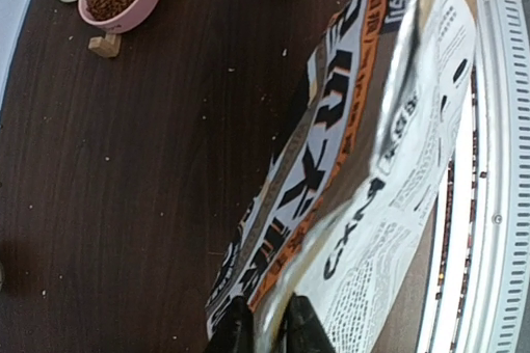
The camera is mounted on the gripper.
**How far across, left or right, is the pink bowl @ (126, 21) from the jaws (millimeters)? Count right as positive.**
-193

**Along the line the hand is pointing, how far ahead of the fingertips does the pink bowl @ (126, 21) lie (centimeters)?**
38.7

